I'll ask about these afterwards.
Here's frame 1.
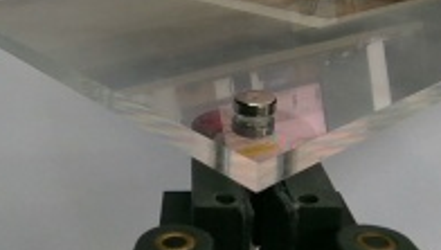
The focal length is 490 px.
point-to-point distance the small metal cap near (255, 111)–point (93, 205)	4 inches
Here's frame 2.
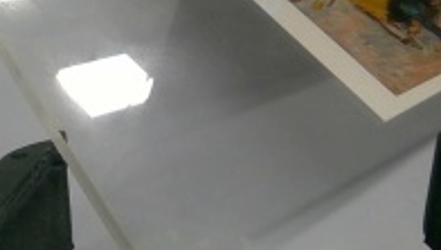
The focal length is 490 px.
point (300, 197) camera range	6 inches
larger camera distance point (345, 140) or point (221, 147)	point (345, 140)
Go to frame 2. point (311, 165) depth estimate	7 inches
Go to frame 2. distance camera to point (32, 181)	3 inches
